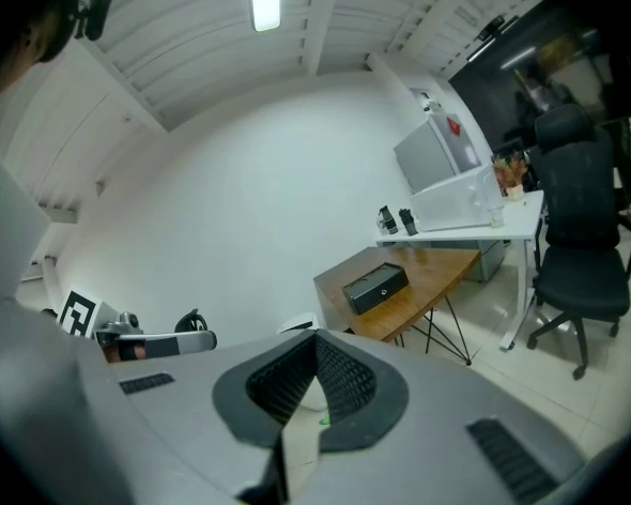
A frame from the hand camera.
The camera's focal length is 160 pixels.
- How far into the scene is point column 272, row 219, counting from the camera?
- roughly 1.298 m
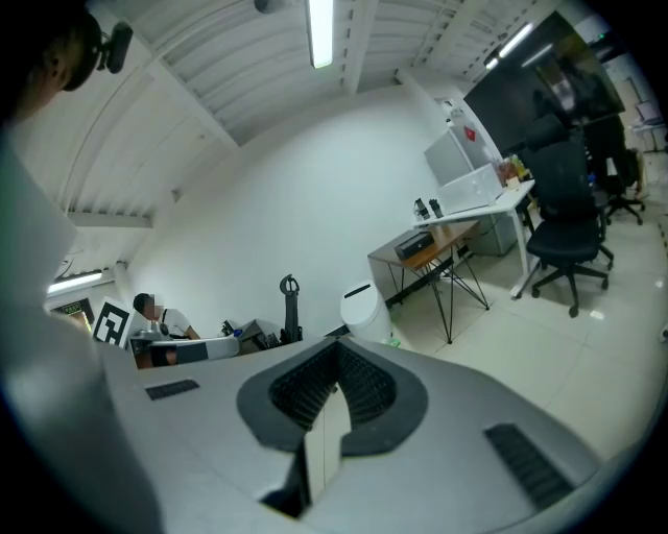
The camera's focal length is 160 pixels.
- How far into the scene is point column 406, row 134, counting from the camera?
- roughly 1.623 m
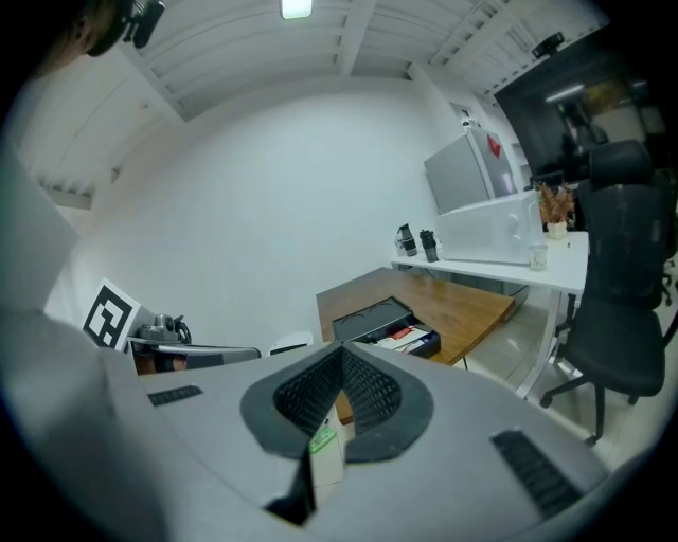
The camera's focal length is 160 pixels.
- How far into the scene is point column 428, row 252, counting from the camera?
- roughly 0.883 m
